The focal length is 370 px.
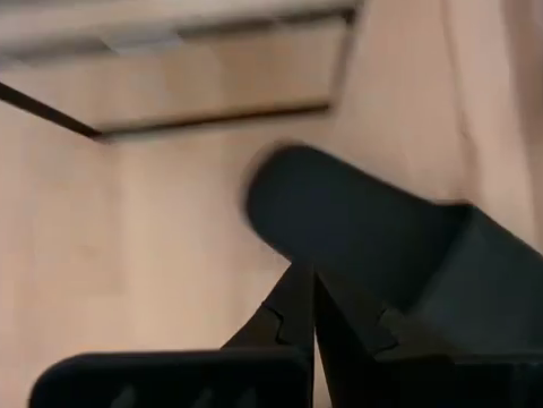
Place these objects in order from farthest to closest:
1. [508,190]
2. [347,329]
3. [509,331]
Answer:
[508,190]
[509,331]
[347,329]

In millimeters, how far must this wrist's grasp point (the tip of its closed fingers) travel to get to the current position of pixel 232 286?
202

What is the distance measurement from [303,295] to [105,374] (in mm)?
50

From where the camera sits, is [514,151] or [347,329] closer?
[347,329]

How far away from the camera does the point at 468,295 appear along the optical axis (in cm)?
23.4

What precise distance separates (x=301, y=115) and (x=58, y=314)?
265 mm

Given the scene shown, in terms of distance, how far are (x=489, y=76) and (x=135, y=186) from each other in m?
0.308

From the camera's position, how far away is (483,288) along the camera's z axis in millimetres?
235

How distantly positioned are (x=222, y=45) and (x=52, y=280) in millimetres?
246

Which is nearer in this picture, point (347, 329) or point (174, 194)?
point (347, 329)

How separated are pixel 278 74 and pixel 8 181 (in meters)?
0.252

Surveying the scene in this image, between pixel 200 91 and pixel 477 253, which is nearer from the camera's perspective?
pixel 477 253

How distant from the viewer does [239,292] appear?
30.0cm

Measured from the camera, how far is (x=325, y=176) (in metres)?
0.289

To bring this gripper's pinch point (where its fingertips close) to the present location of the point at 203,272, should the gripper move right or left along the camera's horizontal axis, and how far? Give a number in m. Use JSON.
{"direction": "left", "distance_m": 0.068}

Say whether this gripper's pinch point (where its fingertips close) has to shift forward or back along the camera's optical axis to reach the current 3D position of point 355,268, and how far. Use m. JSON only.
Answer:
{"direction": "forward", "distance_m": 0.167}

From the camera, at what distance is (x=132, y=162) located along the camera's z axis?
313 millimetres

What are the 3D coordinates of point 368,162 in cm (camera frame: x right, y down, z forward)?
(7.9, -3.4, 29.9)

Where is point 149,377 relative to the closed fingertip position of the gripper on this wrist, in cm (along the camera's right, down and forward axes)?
(-2.3, -0.3, -7.4)

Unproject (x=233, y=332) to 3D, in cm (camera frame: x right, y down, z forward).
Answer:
(-3.1, 10.5, 29.9)

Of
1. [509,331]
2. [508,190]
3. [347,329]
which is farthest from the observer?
[508,190]

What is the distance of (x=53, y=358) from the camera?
30.8cm

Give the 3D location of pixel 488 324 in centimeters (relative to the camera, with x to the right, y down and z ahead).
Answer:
(14.1, 7.8, 23.3)

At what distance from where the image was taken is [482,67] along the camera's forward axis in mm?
298

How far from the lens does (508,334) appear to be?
23.5 cm

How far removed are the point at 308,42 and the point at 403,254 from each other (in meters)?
0.190

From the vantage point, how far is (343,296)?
7.9 centimetres
